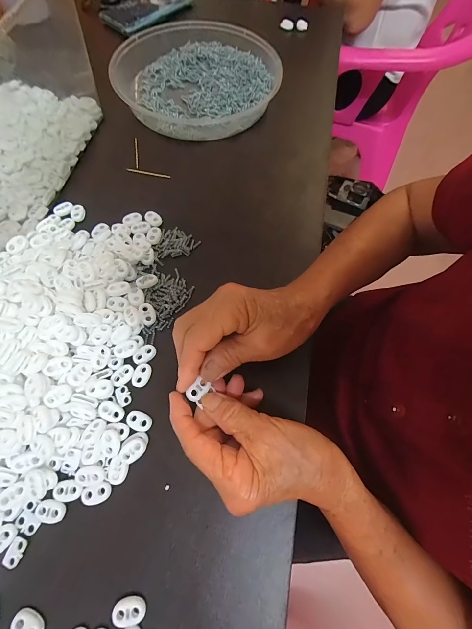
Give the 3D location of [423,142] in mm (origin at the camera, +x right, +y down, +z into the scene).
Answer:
(980, -896, 1462)

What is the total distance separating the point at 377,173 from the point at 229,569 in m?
1.404

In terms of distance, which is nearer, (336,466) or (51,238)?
(336,466)

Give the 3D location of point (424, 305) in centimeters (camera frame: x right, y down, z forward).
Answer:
(16.1, -0.7, 23.6)

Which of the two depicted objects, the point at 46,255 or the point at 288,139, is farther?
the point at 288,139

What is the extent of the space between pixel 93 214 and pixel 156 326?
0.827 ft

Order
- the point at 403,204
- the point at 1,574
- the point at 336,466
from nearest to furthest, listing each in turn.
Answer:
the point at 336,466 → the point at 1,574 → the point at 403,204

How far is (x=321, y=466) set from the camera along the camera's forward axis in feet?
0.589

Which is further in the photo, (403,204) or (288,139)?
(288,139)

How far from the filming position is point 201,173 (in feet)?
1.394

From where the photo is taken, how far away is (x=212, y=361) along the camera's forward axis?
216mm

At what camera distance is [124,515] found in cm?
22.0

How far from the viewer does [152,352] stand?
0.271 m

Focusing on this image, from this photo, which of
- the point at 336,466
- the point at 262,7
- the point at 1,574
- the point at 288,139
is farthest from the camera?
the point at 262,7

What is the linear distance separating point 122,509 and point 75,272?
218 millimetres

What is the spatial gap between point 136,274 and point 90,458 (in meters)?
0.178

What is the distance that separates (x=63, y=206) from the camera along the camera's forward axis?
1.110ft

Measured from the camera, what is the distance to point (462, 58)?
65.6 cm

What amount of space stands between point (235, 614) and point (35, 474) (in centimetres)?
18.4

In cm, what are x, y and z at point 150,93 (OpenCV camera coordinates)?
(-12.8, -33.1, 42.7)

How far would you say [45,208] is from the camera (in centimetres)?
33.6

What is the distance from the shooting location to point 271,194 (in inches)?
17.12

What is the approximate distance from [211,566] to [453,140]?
2.039 metres
